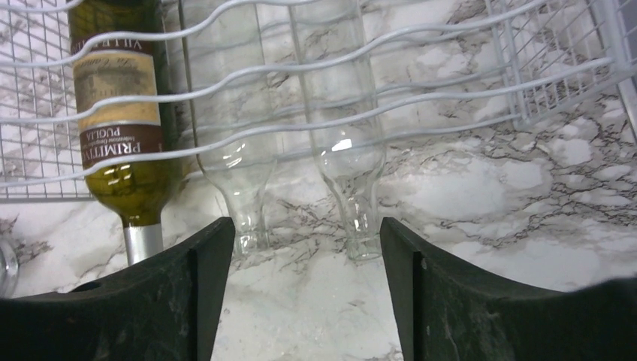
- I want to know how far the surface at <249, 268> is from the camera. Answer in centimeters. Roughly is fine.
- ~31 cm
- How far back from the lens is the surface at <273, 80>? Answer in centimeters. Roughly is fine.
- ~31 cm
- closer one? the surface at <480, 133> / the surface at <479, 275>
- the surface at <479, 275>
- What's the camera's distance to the surface at <488, 159>? Answer in centimeters. Roughly is fine.
- ~27 cm
- What's the camera depth reading for the surface at <215, 199>? Answer in centimeters. Roughly is fine.
- ~31 cm
- please estimate depth for the surface at <620, 136>
Answer in centimeters. Roughly is fine.
- ~26 cm
- How far apart, point to point, are the surface at <480, 133> and the surface at <488, 159>? Answer in centimeters. Roughly is fine.
- ~2 cm
